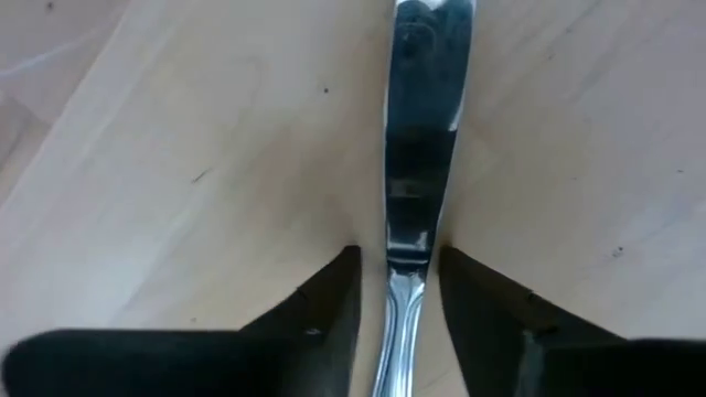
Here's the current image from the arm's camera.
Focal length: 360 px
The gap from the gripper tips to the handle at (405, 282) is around 14 mm.
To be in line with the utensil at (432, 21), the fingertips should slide 6 mm right.
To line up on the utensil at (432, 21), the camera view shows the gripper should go up.
